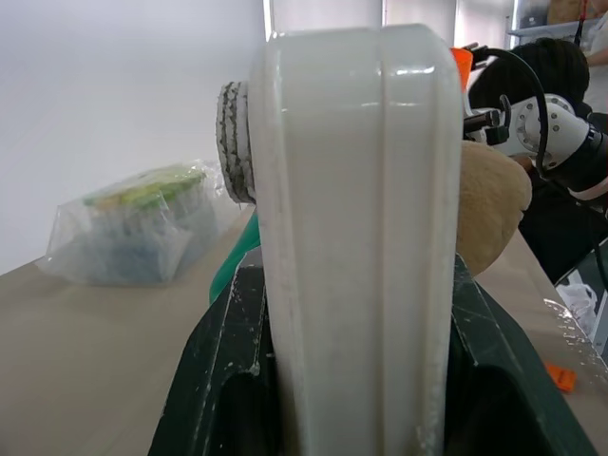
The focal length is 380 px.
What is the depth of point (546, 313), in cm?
42.2
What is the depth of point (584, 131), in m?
0.331
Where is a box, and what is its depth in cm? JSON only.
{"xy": [351, 238], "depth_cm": 5.7}
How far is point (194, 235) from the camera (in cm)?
57.3
